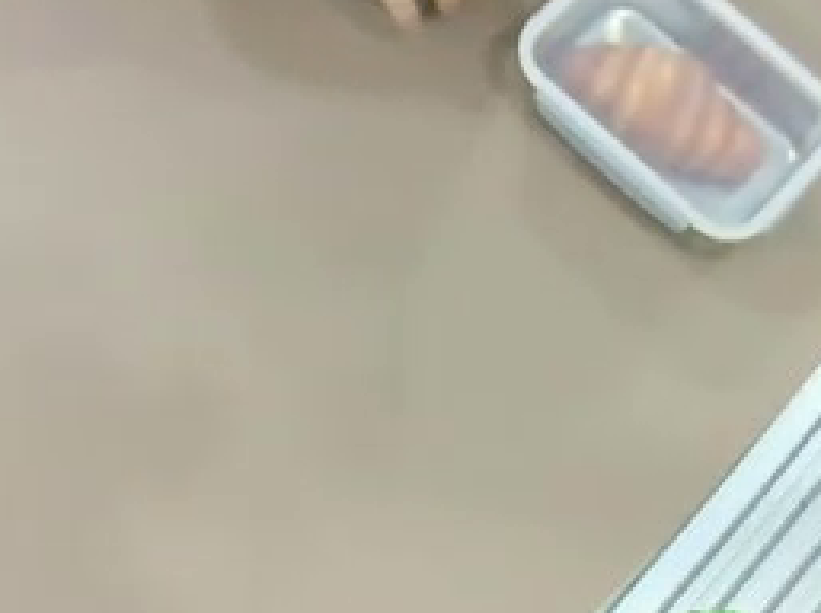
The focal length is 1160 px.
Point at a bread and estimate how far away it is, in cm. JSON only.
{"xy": [653, 94], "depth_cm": 71.6}
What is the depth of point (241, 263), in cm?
72.1
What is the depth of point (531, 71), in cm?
68.6
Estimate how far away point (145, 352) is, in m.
0.71
